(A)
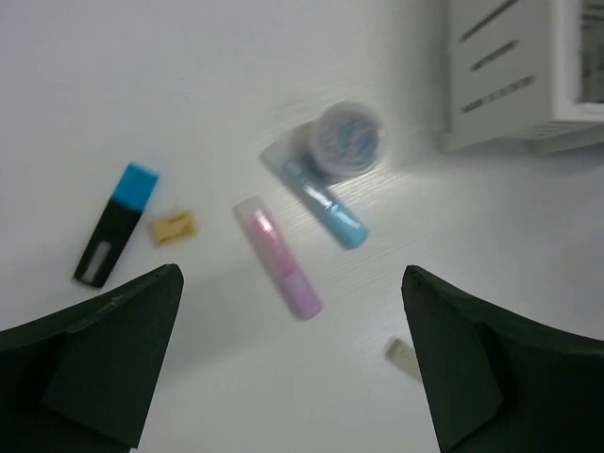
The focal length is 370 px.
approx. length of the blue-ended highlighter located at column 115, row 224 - 4 inches
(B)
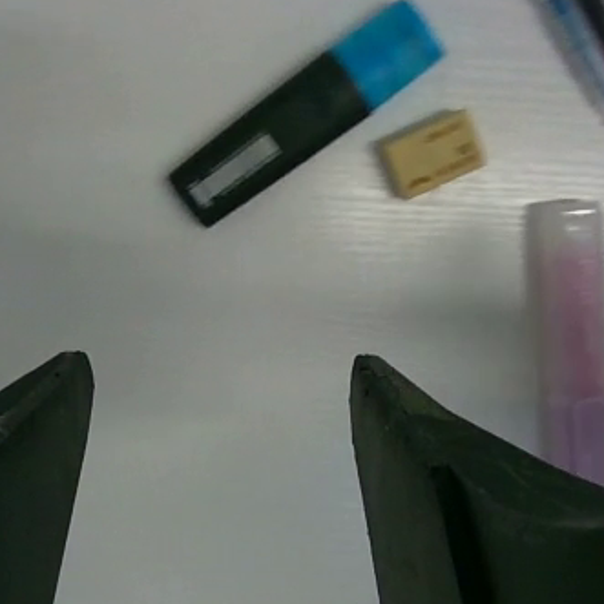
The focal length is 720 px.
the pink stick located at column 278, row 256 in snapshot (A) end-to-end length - 5 inches
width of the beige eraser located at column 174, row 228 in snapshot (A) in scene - 1 inch
